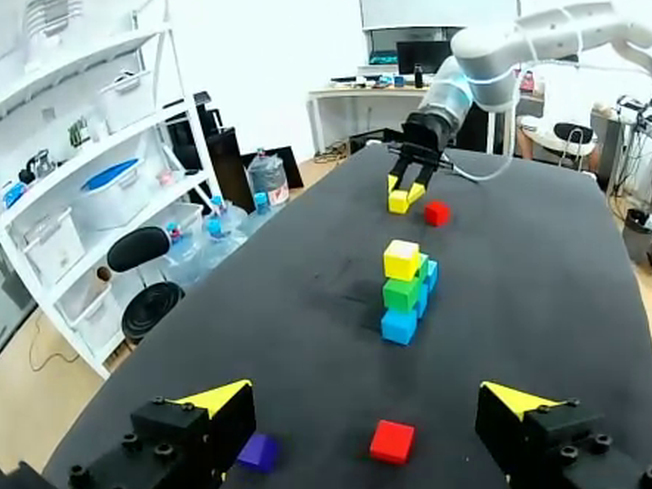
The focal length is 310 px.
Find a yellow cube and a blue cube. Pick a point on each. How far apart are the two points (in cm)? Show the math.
Yellow cube: pixel (401, 258), depth ≈ 32.0 cm
Blue cube: pixel (398, 326), depth ≈ 32.6 cm
Gap across the image ≈ 7.2 cm
Depth gap = 32.6 − 32.0 = 0.6 cm
Total distance = √(gap across the image² + depth gap²) = √(7.2² + 0.6²) = 7.2 cm
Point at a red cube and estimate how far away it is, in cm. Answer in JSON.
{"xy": [390, 444], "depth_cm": 22.8}
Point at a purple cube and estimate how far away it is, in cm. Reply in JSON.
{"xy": [256, 454], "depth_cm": 22.6}
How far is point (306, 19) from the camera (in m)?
2.207
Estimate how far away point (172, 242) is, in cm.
128.7
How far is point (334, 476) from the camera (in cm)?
23.3
